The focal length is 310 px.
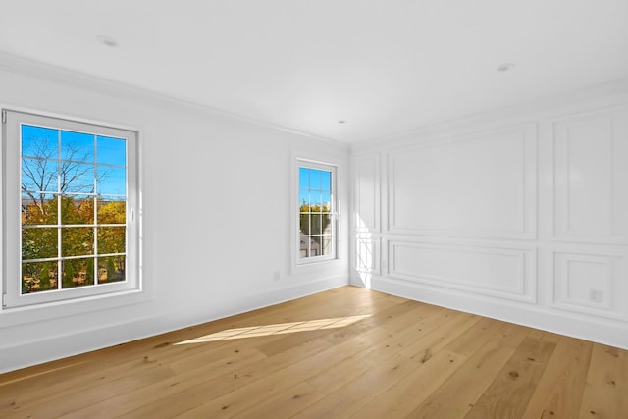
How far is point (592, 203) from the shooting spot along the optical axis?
2957mm

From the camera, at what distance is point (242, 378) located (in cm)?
233

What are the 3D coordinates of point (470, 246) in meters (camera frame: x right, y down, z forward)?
(1.91, 0.46, 3.79)

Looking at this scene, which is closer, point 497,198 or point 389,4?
point 389,4

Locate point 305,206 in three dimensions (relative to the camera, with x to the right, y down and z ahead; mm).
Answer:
(-126, -45, 4703)

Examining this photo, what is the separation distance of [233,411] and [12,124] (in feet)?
9.05

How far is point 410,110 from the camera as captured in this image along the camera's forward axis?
3527mm

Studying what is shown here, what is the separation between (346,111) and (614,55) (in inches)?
88.4

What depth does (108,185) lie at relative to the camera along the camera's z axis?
2953 millimetres

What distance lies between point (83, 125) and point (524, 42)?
11.9 feet

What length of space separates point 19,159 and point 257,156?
2.23 meters

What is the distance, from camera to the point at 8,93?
242 cm

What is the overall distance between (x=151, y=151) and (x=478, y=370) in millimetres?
3519

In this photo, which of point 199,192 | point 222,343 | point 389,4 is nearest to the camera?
point 389,4

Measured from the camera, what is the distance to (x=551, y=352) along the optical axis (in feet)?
8.88

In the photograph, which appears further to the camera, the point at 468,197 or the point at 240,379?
the point at 468,197

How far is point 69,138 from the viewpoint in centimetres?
276

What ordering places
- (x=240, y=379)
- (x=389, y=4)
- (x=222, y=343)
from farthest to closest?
(x=222, y=343) > (x=240, y=379) > (x=389, y=4)

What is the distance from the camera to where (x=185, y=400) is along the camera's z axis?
2053mm

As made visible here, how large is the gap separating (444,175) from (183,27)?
10.9 feet

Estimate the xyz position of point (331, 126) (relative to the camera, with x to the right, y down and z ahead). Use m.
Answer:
(0.23, -1.11, 4.12)

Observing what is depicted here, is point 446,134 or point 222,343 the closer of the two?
point 222,343

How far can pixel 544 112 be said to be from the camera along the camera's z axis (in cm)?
323
